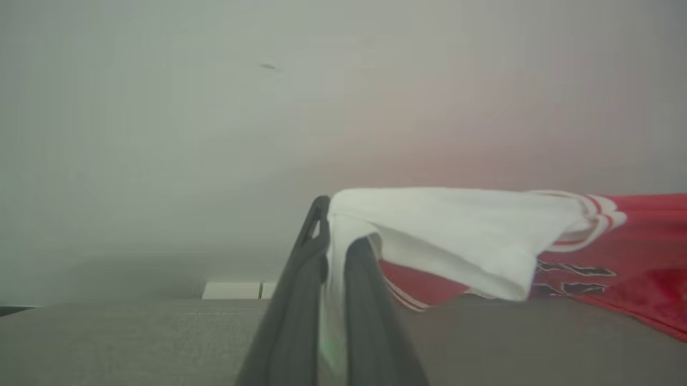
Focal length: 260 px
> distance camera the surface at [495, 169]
0.271m, roughly.
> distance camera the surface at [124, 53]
0.223m, roughly.
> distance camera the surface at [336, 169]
0.284m, roughly.
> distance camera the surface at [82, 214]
0.338m, roughly.
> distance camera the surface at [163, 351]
0.192m, roughly.
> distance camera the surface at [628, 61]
0.260m, roughly.
